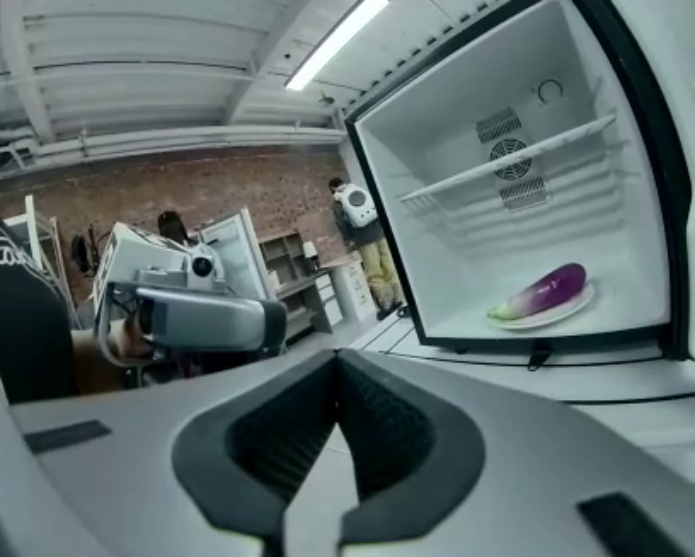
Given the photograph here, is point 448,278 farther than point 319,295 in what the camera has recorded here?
No

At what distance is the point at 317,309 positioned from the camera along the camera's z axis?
2.943 metres

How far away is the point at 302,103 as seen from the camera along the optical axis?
8.816 ft

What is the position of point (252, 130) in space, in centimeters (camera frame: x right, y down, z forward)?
(-106.4, -161.2, 244.1)

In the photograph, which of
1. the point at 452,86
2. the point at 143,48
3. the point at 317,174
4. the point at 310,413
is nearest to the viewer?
the point at 310,413

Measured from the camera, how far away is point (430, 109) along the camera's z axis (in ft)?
1.232

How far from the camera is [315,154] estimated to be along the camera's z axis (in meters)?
3.453

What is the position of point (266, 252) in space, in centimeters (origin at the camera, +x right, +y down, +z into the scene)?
(-89.7, -26.8, 277.4)

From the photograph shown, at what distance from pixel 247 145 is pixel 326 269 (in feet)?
5.972

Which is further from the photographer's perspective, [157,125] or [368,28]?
[157,125]

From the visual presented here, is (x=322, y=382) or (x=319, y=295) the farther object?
(x=319, y=295)

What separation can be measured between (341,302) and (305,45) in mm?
2715

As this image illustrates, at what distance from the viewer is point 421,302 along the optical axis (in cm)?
45.1

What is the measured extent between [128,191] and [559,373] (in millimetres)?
3007

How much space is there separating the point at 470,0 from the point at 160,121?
350.1cm

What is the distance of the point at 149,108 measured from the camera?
1778 millimetres

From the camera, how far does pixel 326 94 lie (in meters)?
2.648

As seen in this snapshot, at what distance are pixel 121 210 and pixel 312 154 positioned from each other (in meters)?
2.534

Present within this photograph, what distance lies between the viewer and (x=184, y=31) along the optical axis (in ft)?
3.792

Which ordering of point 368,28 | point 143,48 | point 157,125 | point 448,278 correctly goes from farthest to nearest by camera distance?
point 157,125
point 368,28
point 143,48
point 448,278

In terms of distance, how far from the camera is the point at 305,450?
9.5cm

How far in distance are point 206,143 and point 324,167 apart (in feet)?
5.706

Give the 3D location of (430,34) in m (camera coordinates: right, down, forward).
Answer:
(0.936, -2.594, 1.958)
